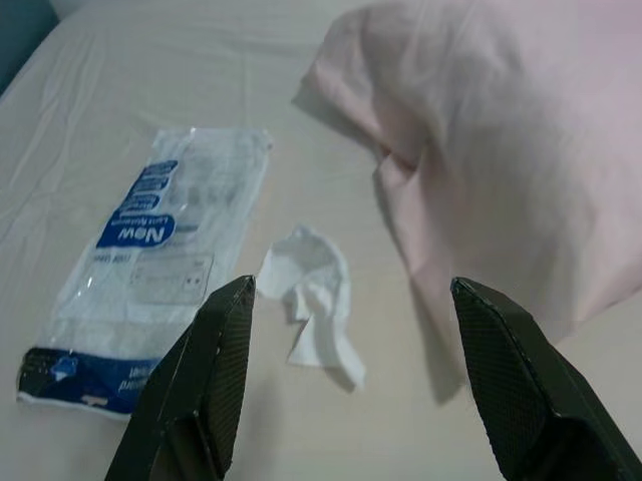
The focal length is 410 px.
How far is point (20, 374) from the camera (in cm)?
34.4
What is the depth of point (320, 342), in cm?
32.9
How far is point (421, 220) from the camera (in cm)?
37.1
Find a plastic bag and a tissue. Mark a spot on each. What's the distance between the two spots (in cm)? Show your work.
Plastic bag: pixel (140, 266), depth ≈ 39.1 cm
Tissue: pixel (311, 302), depth ≈ 32.5 cm
Offset in the image plane ≈ 16.6 cm
Depth offset = 39.1 − 32.5 = 6.6 cm
Total distance = √(offset in the image plane² + depth offset²) = √(16.6² + 6.6²) = 17.9 cm
